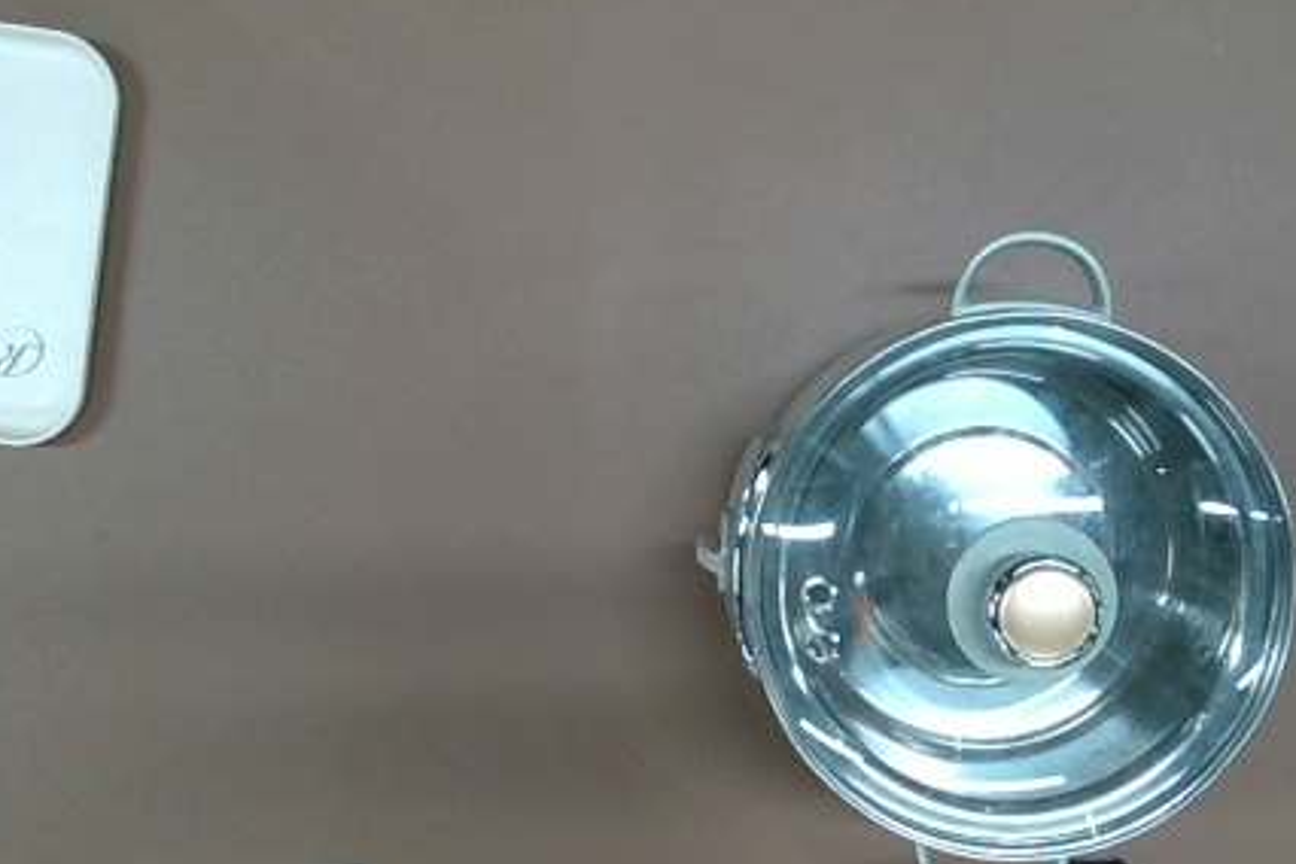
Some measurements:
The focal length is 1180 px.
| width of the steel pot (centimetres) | 24.5 |
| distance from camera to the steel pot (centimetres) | 47.8 |
